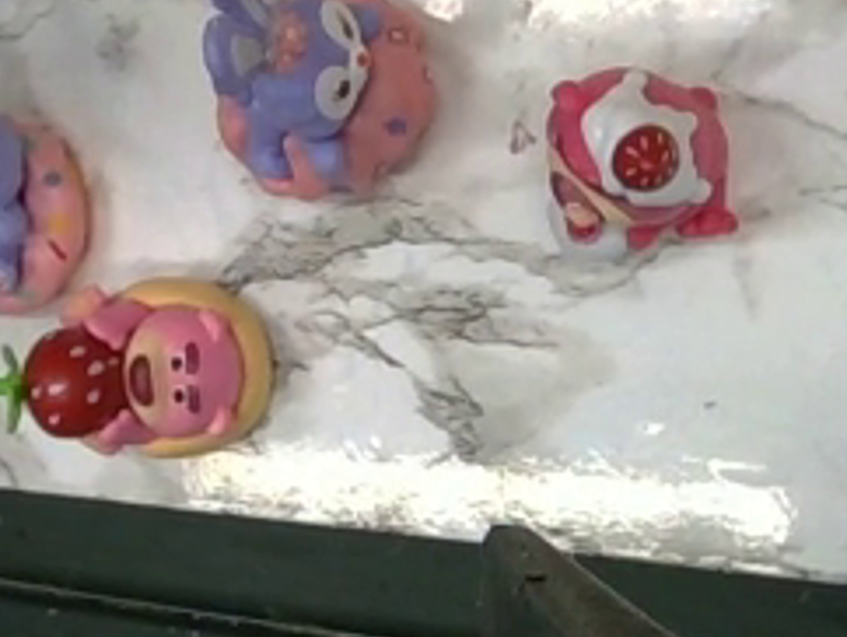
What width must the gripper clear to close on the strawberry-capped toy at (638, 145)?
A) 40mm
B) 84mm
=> A)
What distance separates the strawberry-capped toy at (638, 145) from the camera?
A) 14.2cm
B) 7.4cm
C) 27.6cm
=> C)
